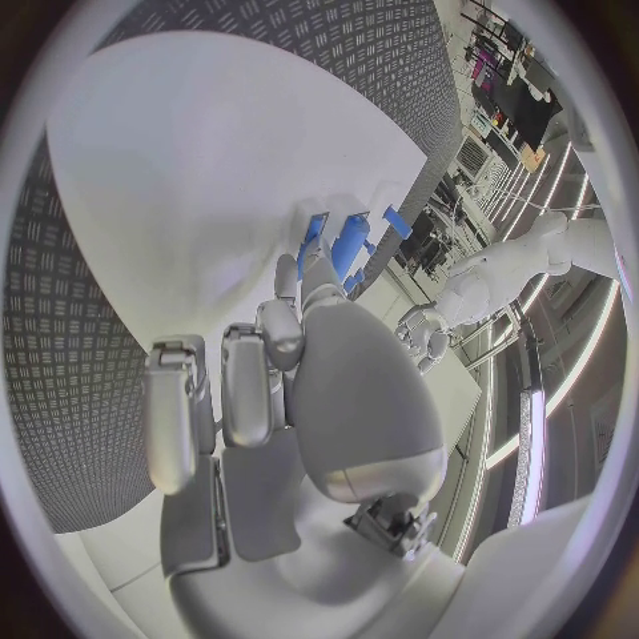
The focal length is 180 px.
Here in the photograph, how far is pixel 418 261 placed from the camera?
165.2cm

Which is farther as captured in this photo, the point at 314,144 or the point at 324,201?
the point at 324,201

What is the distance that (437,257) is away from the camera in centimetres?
151.6

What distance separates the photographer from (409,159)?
0.592ft

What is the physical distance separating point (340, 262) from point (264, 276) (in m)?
0.066

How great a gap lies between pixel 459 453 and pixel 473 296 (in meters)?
1.991

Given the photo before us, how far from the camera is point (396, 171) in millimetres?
176

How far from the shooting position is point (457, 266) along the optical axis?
0.300 m

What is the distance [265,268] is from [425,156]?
0.301 metres

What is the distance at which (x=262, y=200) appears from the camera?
0.285ft

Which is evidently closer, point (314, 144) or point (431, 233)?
point (314, 144)

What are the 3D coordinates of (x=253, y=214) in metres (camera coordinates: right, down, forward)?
(-0.033, -0.046, 0.089)

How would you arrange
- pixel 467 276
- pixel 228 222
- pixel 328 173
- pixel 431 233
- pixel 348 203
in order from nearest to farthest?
pixel 228 222, pixel 328 173, pixel 348 203, pixel 467 276, pixel 431 233

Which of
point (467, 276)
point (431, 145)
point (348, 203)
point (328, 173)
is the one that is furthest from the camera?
point (467, 276)

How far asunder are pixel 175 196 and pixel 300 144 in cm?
6.5

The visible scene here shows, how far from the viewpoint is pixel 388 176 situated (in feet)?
0.562

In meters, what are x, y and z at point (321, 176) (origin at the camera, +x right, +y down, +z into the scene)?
(0.006, -0.076, 0.106)

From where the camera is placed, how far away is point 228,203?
0.239ft

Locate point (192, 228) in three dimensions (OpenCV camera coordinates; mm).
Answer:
(-55, -33, 66)

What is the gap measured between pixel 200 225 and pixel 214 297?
0.153ft

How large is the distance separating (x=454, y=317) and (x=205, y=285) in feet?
1.296

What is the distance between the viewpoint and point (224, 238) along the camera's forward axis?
0.085 metres

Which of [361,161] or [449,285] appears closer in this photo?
[361,161]
